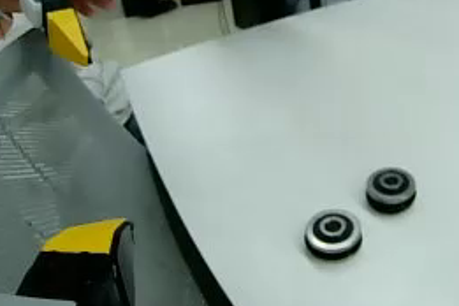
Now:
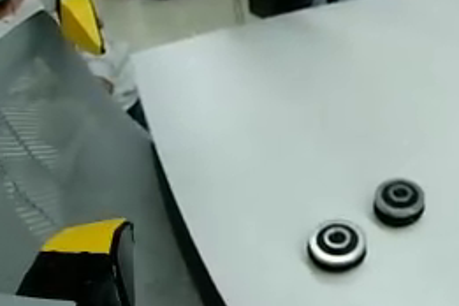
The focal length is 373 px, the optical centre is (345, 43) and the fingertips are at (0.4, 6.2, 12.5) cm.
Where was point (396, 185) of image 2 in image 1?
[387, 174]
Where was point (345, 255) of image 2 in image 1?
[341, 243]
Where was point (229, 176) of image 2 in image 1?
[224, 178]
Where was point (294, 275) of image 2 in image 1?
[292, 264]
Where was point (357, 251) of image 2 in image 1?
[353, 239]
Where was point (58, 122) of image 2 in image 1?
[55, 131]
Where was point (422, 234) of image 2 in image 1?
[416, 220]
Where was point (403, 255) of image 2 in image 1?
[398, 241]
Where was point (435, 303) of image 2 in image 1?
[432, 285]
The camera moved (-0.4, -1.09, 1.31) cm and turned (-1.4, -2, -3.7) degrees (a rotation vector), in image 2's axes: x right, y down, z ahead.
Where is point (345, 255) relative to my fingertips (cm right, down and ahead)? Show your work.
Same point in image 1: (341, 243)
Lens distortion: too large to triangulate
Depth by eye ~ 23.0 cm
Right of the camera ~ 0.0 cm
Down from the camera ~ 14.8 cm
From the fingertips = (right, down, depth) - fingertips = (0.0, 14.8, 23.0) - (0.4, 6.2, 12.5) = (-0.4, 8.6, 10.5) cm
Would the fingertips close on that exact spot? no
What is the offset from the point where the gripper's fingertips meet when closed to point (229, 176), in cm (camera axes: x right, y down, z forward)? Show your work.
Same point in image 1: (224, 178)
Lens distortion: significant, but it mostly cancels in the depth
With the camera's turn undone = (224, 178) rotated by (1.4, 2, 3.7) degrees = (231, 159)
Shift in y = 159 - 176 = -17 px
Pixels from centre = 159 - 43 = 116 px
Depth = (focal length * move down - pixels from centre * move ahead) / shift = (373 * (-1.09) - 116 * 1.31) / (-17) = (-406.57 - 151.96) / (-17) = -558.53 / (-17) = 32.9 cm
Right of the camera ~ -11.2 cm
Down from the camera ~ 12.7 cm
From the fingertips = (right, down, depth) - fingertips = (-11.2, 12.7, 32.9) - (0.4, 6.2, 12.5) = (-11.6, 6.5, 20.4) cm
Would the fingertips close on that exact spot? no
